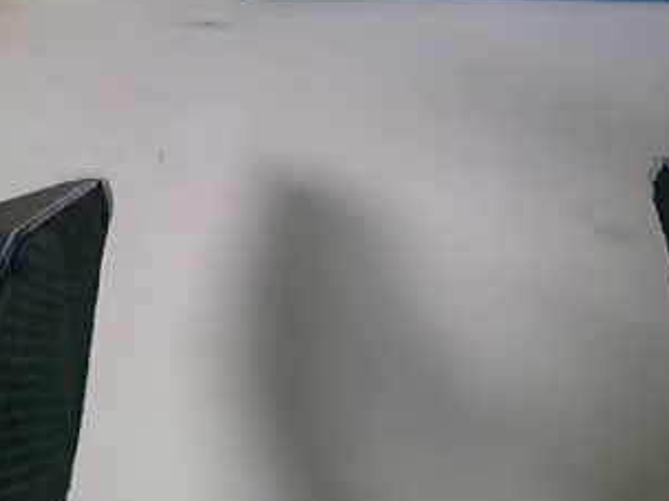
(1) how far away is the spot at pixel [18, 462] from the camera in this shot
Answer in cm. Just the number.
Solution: 7.1
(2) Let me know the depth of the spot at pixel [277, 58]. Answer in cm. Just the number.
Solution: 15.5
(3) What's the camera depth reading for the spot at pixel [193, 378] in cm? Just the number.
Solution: 12.7
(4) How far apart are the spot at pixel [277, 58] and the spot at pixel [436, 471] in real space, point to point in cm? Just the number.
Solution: 7.8
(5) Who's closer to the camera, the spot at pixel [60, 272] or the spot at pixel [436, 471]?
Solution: spot at pixel [60, 272]
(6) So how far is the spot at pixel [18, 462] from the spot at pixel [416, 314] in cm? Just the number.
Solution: 6.4
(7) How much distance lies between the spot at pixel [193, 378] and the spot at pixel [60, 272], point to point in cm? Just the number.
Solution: 4.8
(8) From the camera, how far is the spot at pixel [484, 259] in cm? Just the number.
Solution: 12.5
